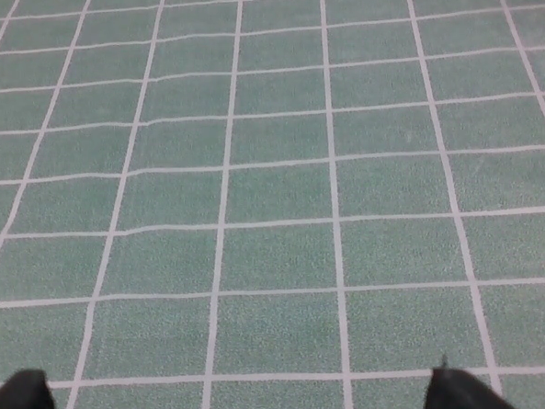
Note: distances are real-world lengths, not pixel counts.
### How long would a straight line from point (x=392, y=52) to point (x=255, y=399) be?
22.0 centimetres

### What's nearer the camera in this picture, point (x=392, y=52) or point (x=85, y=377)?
point (x=85, y=377)

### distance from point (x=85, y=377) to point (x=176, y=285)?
5.1 centimetres

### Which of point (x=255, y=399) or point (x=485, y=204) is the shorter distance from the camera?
point (x=255, y=399)

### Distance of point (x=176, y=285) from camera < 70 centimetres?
yes

